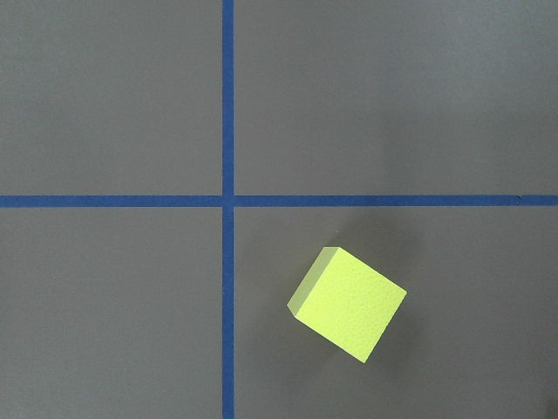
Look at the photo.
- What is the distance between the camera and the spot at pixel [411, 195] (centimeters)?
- Around 36.4cm.
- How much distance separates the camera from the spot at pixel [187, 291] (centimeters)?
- Roughly 34.5cm from the viewpoint.
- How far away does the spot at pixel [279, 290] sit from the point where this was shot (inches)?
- I'd say 13.8in.
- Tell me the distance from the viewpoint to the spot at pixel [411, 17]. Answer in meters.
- That's 0.372m.
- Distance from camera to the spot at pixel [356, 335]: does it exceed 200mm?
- yes
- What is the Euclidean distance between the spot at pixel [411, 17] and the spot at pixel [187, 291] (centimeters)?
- I'd say 31.9cm.
